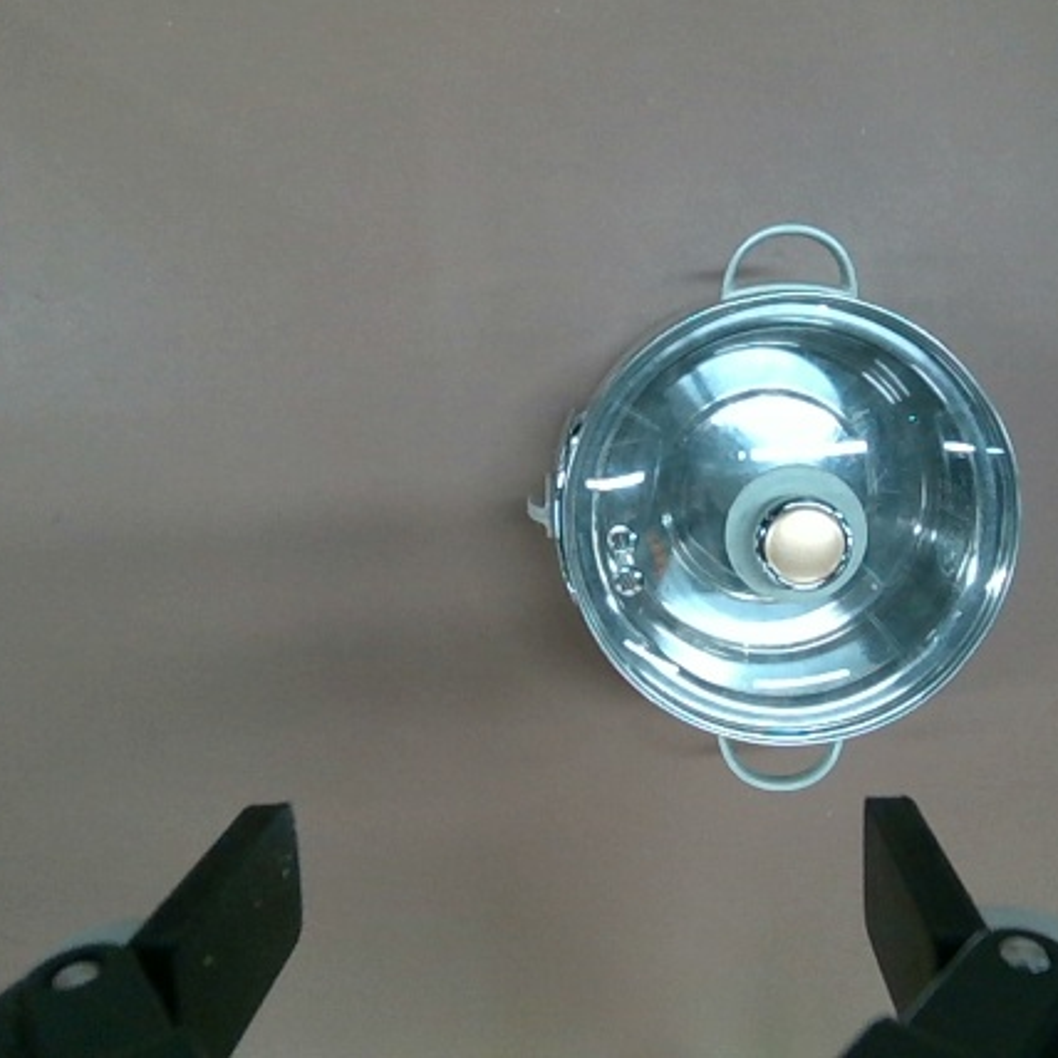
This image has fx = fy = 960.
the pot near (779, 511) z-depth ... 46.4 centimeters
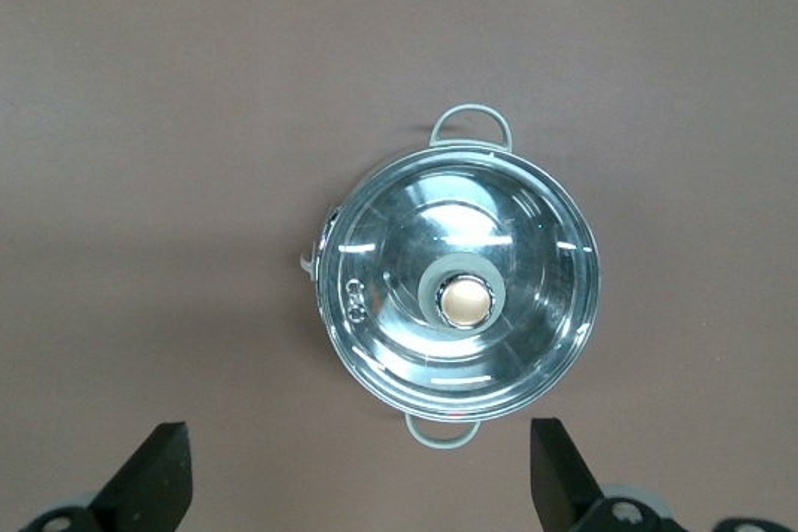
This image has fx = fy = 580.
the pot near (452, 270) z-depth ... 45.7 centimeters
